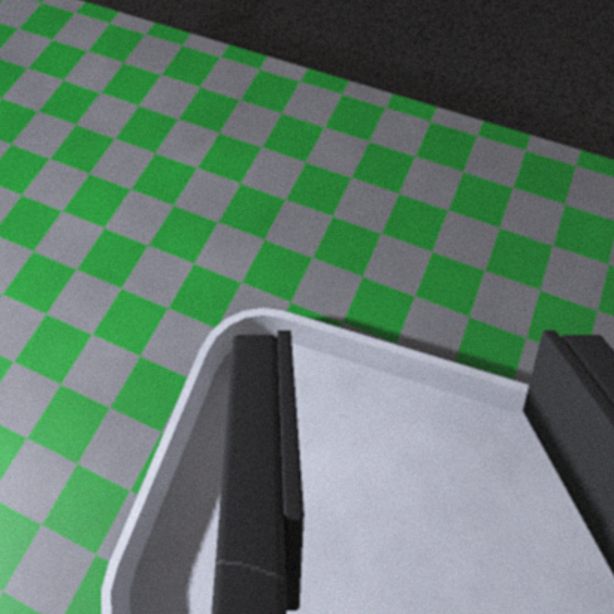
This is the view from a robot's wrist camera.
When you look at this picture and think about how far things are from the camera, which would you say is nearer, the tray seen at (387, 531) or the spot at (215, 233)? The tray seen at (387, 531)
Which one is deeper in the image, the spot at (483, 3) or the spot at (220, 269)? The spot at (483, 3)
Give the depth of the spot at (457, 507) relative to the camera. Around 320mm
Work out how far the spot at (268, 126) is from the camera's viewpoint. Around 424mm
